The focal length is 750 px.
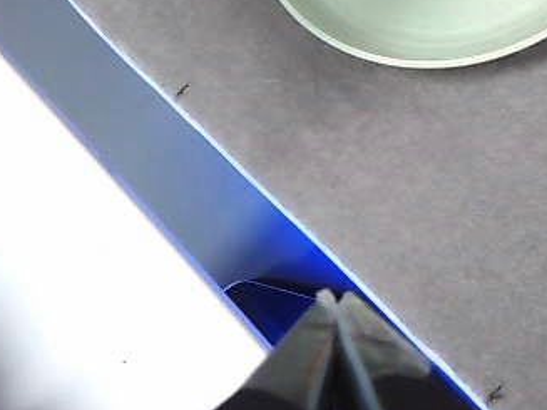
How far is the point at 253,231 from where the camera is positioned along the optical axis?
1.20m

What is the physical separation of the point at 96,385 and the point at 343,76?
0.19 metres

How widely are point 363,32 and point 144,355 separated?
192mm

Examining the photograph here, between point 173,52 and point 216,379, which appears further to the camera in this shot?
point 173,52

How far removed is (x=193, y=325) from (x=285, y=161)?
0.298 ft

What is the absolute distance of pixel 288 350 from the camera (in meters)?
0.11

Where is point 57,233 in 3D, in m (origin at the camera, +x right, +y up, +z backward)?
(-0.111, -0.014, -0.403)

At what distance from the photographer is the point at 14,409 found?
1.263 feet

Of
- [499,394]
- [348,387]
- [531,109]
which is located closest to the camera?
[348,387]

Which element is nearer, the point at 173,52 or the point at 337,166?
the point at 337,166

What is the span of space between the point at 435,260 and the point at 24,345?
0.21 meters

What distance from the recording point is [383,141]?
1.189ft

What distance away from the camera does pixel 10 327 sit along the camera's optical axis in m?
0.40

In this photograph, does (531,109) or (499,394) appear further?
(531,109)

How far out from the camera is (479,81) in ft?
1.16

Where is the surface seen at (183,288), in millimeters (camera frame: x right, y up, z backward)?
(-43, -40, -373)

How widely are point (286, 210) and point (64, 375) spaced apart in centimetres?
13.4

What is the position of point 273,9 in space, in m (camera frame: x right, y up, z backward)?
(0.000, 0.105, -0.401)

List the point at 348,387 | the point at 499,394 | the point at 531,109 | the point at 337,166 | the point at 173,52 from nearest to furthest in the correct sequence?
the point at 348,387
the point at 499,394
the point at 531,109
the point at 337,166
the point at 173,52

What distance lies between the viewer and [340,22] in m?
0.38

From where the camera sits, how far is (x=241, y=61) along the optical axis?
39.8 cm

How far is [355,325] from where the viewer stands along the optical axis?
4.66 inches

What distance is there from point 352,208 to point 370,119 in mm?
46
